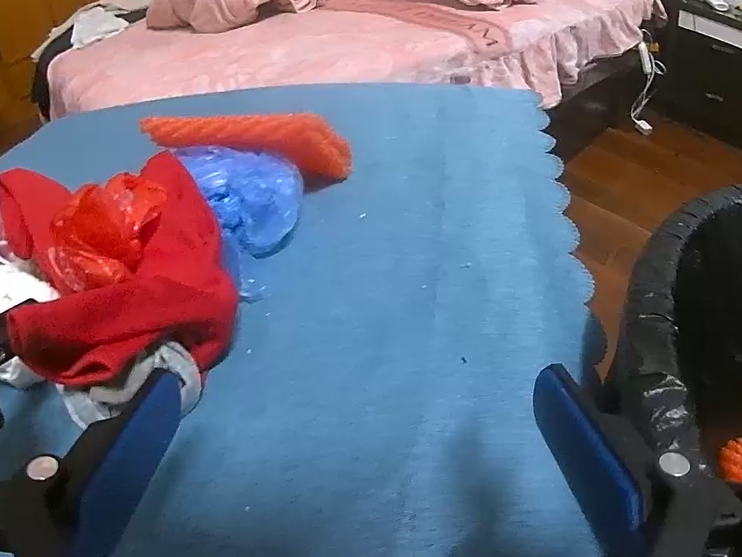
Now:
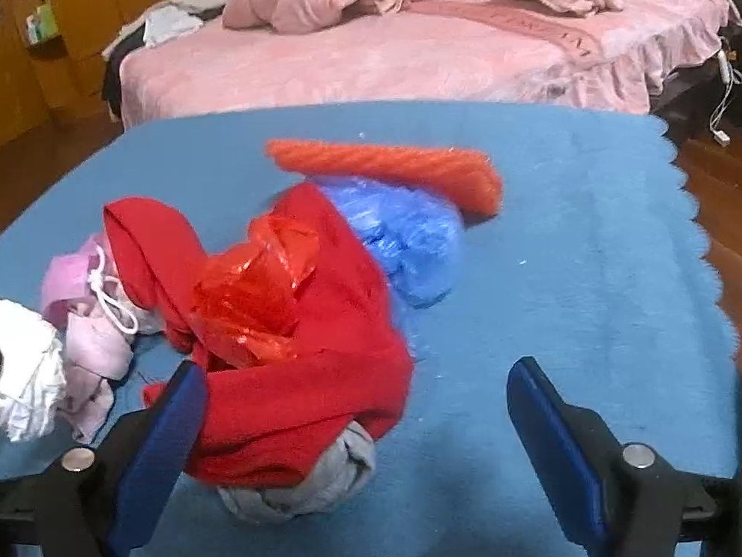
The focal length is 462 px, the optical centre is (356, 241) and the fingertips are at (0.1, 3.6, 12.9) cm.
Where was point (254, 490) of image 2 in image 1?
[84, 392]
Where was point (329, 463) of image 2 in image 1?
[144, 370]
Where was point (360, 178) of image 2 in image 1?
[215, 147]
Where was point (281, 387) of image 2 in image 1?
[109, 304]
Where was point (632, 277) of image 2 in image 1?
[469, 226]
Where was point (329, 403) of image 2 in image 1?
[149, 320]
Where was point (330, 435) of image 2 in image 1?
[145, 345]
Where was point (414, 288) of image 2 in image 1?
[251, 238]
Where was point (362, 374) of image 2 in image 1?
[184, 300]
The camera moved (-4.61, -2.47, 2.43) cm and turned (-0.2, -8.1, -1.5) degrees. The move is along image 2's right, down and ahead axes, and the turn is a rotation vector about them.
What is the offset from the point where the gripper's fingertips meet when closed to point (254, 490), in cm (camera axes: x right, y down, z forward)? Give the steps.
Same point in image 1: (84, 392)
Lens distortion: large, but it mostly cancels out here
Corrected for the turn = (84, 392) rotated by (0.2, 8.1, 1.5) degrees = (162, 374)
Disparity in y = 374 - 490 = -116 px
Pixels from centre = 374 - 241 = 133 px
Depth = (focal length × move down - pixels from centre × move ahead) / disparity = (462 × (-2.47) - 133 × 2.43) / (-116) = (-1141.14 - 323.19) / (-116) = -1464.33 / (-116) = 12.6 cm
Right of the camera ≈ -3.2 cm
Down from the camera ≈ 7.7 cm
Offset = (right, down, depth) - fingertips = (-3.2, 7.7, 12.6) - (0.1, 3.6, 12.9) = (-3.3, 4.1, -0.3) cm
Between the fingers? no
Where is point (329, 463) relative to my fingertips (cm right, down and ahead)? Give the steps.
Same point in image 1: (144, 370)
Lens distortion: too large to triangulate
Depth by eye ≈ 13.0 cm
Right of the camera ≈ -0.8 cm
Down from the camera ≈ 6.8 cm
Offset = (right, down, depth) - fingertips = (-0.8, 6.8, 13.0) - (0.1, 3.6, 12.9) = (-0.9, 3.2, 0.1) cm
Between the fingers? no
